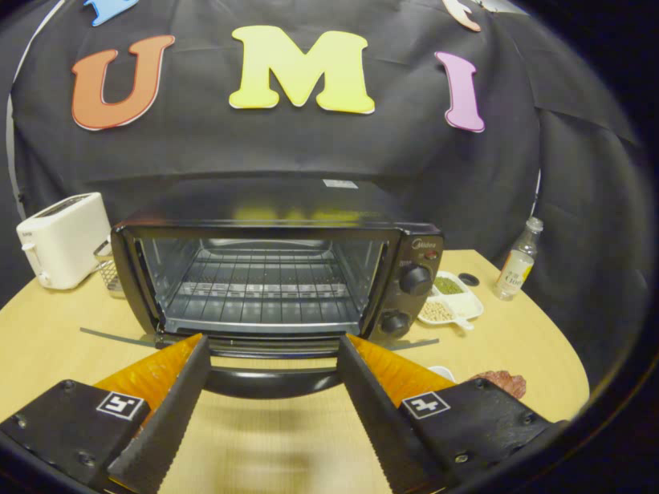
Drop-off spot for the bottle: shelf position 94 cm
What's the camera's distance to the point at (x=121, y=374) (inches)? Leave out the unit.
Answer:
2.8
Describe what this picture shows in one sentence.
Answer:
A gripper's two jaws reach toward a black toaster oven on a pale table, with a white toaster, a bottle and a divided dish of food nearby and colourful letters on a black cloth behind.
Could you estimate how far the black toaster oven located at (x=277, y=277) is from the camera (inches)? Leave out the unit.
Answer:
15.4
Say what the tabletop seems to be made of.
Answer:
The tabletop seems to be made of pale wood or a wood-look laminate.
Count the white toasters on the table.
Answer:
There is one white toaster on the table.
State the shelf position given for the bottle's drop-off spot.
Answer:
The shelf position given is 94 cm.
